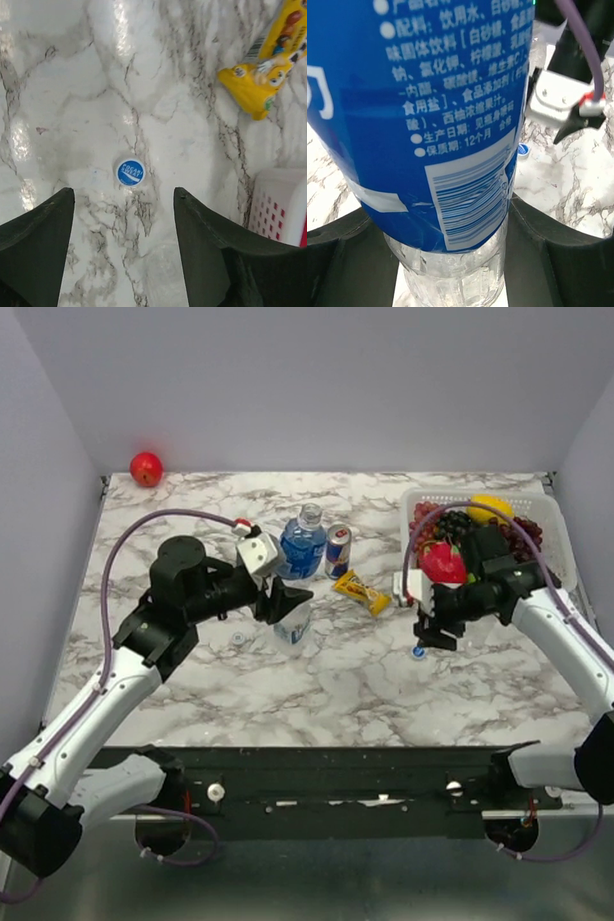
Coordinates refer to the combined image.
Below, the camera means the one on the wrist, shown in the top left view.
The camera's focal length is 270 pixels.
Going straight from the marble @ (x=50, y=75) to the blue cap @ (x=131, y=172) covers 11.3cm.
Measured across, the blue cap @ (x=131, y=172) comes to 2.7cm.
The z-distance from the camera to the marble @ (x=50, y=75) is 23.7cm.
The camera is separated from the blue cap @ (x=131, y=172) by 25.4cm.
